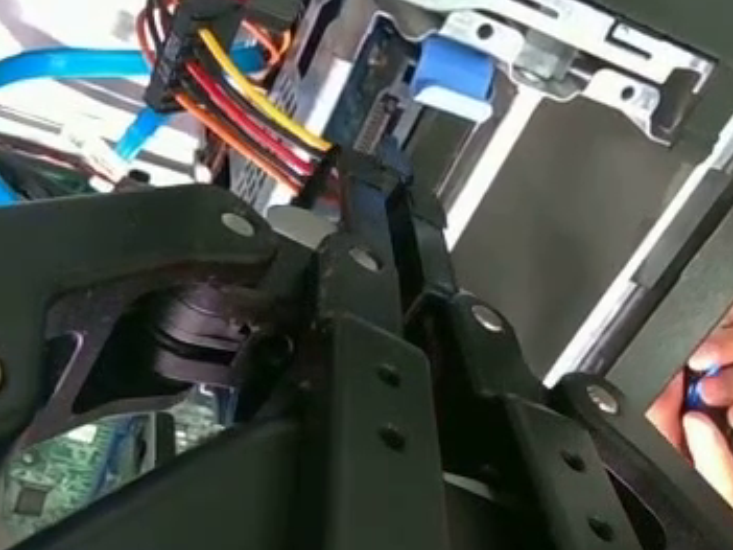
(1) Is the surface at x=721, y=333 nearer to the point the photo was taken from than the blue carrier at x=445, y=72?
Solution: Nope.
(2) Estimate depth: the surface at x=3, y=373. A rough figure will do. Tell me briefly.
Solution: The camera is separated from the surface at x=3, y=373 by 7 centimeters.
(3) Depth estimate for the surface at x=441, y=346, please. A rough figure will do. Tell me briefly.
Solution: The surface at x=441, y=346 is at a depth of 12 centimeters.
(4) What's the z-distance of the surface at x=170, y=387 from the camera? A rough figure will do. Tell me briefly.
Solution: From where the picture was taken, the surface at x=170, y=387 is about 11 centimeters away.
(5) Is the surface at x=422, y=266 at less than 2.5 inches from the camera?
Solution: Nope.
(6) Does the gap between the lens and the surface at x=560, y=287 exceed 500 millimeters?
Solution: Nope.
